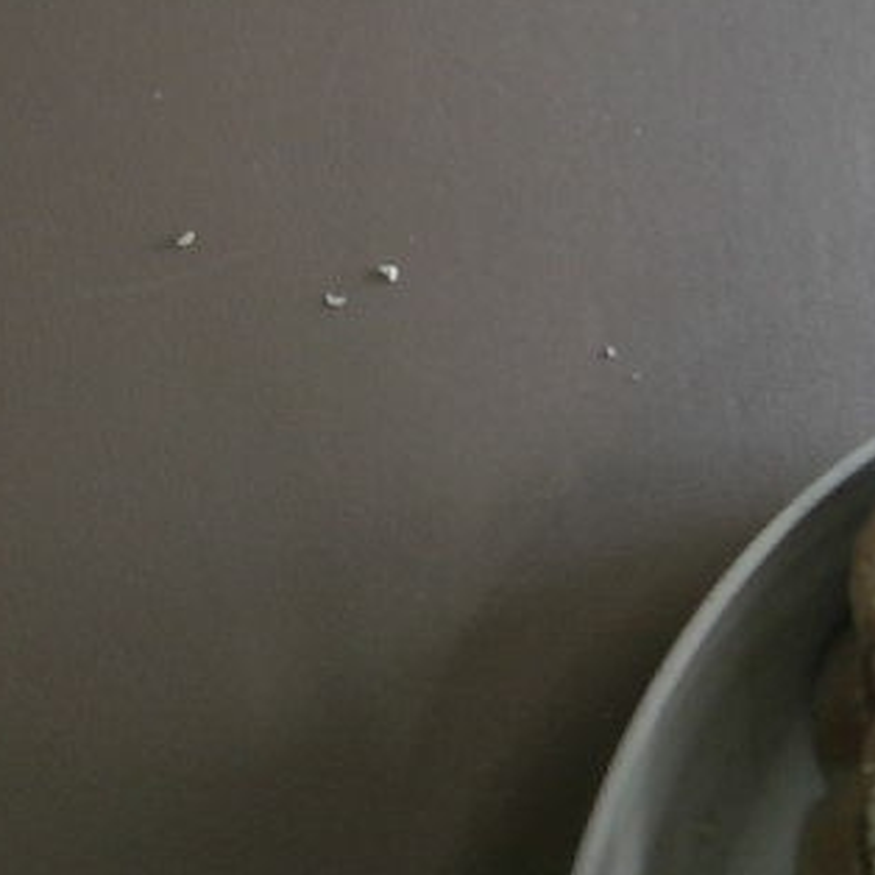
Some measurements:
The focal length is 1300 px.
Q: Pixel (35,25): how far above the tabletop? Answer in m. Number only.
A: 0.000
